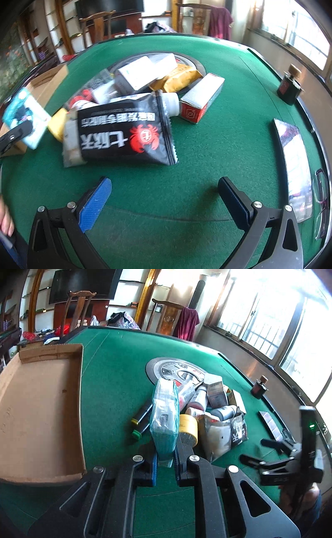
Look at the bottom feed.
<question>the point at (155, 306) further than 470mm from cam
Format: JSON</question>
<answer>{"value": true}</answer>
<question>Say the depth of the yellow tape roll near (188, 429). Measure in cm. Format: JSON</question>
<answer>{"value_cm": 15.7}</answer>
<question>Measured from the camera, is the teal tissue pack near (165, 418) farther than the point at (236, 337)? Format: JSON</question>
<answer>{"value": false}</answer>
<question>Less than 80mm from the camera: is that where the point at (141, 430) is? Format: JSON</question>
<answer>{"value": false}</answer>
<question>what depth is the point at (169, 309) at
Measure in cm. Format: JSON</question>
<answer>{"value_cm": 105.0}</answer>
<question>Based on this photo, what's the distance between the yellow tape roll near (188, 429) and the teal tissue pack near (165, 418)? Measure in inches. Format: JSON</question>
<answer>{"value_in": 3.3}</answer>
